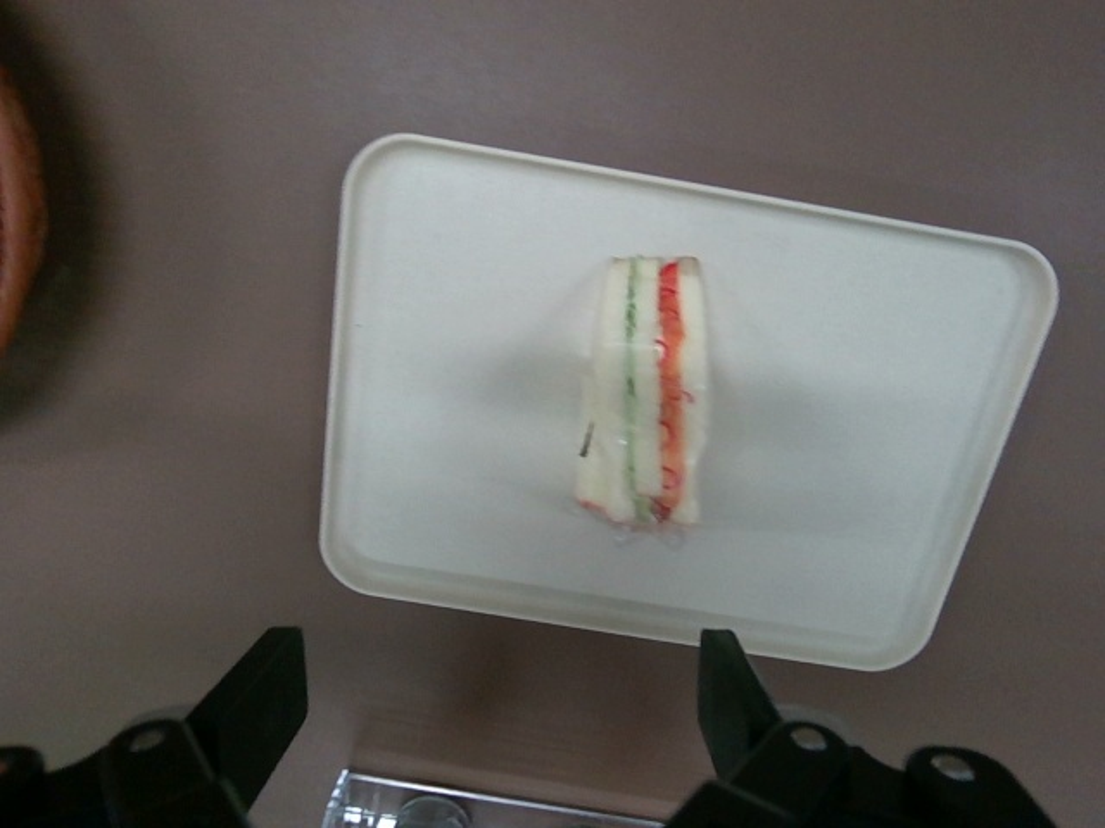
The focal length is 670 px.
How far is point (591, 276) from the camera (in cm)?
36.2
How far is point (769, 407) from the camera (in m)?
0.382
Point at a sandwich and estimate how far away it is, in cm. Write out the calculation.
Location: (643, 394)
Edge pixels: (635, 526), (657, 257)
Apparent span = √((657 − 635)² + (526 − 257)²) = 270 px
Actual span ≈ 14.6 cm
Distance = focal length × actual span / apparent span = 670 × 14.6 / 270 = 36.2 cm
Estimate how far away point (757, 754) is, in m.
0.100
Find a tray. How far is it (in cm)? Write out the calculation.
Location: (829, 345)
Edge pixels: (330, 354), (993, 468)
Apparent span = √((993 − 330)² + (468 − 354)²) = 673 px
Actual span ≈ 38.7 cm
Distance = focal length × actual span / apparent span = 670 × 38.7 / 673 = 38.5 cm
